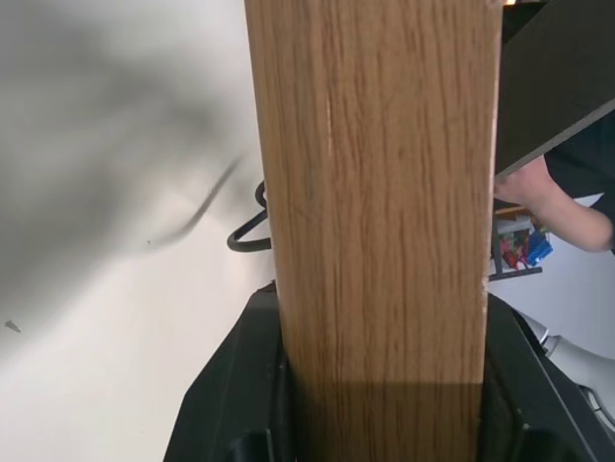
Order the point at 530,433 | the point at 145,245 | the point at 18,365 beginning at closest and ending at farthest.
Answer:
the point at 530,433, the point at 18,365, the point at 145,245

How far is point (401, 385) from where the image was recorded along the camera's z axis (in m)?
0.063

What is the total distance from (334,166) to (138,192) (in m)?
0.192

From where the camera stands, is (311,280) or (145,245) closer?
(311,280)

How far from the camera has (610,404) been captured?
307 mm

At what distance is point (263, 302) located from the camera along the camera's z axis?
80 mm

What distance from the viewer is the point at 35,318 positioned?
0.172 m

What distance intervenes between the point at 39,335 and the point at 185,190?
116 mm

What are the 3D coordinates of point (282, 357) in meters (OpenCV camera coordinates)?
(-0.004, 0.018, 0.067)

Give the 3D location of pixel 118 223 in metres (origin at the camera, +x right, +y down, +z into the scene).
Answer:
(-0.087, -0.003, 0.215)

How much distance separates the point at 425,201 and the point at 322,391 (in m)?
0.030

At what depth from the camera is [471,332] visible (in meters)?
0.060

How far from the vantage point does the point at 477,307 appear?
2.35 inches

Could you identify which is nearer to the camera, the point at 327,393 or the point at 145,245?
the point at 327,393

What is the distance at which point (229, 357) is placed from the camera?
0.067 meters

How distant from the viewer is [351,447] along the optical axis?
0.066 meters

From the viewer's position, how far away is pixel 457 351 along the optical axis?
2.39 inches

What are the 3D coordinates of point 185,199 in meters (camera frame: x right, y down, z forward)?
(-0.069, -0.018, 0.266)

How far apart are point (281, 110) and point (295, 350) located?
3.3cm

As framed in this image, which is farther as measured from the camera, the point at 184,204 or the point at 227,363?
the point at 184,204

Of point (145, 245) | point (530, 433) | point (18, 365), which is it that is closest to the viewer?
point (530, 433)
